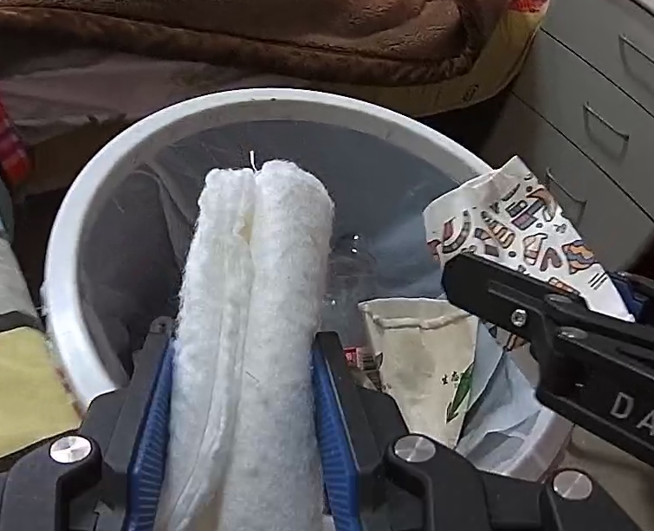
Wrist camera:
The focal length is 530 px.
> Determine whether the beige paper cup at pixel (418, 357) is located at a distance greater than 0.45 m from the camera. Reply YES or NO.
NO
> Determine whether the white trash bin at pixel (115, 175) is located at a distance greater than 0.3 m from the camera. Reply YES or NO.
NO
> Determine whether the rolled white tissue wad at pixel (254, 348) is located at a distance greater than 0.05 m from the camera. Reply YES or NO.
YES
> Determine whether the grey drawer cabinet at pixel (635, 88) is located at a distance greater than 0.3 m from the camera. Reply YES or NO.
YES
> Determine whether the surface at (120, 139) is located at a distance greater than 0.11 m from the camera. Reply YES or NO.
YES
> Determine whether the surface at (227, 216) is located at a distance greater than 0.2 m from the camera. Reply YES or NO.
NO
